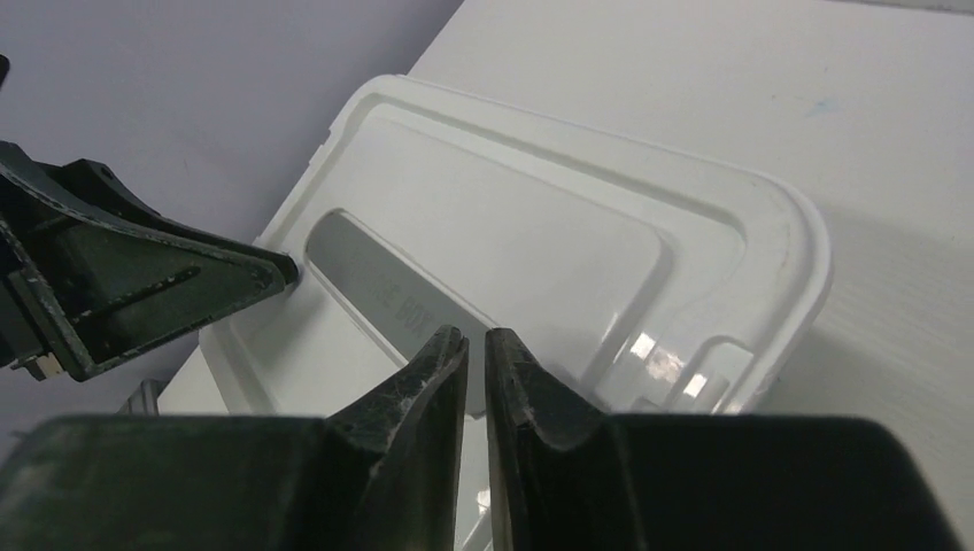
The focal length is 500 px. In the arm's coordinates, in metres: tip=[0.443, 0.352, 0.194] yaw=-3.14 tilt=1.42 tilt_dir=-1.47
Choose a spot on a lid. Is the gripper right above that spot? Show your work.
Lid: pixel (478, 217)
Where the gripper would land: (519, 359)
Gap right in the image ≈ -0.017 m
Gap up in the image ≈ 0.066 m
Image right, in the arm's axes = (cos(yaw), sin(yaw)) = (cos(-3.14), sin(-3.14)) = (-1.000, -0.002)
Image up, in the arm's axes = (-sin(yaw), cos(yaw)) = (0.002, -1.000)
Move = gap right × image right + gap up × image up = -0.017 × (-1.000, -0.002) + 0.066 × (0.002, -1.000) = (0.017, -0.066) m
Target = tip + move = (0.443, 0.352) + (0.017, -0.066) = (0.460, 0.286) m
Distance to move = √(0.017² + (-0.066)²) = 0.068 m
Lined up (within 0.02 m)? 0.068 ≥ 0.02, so no
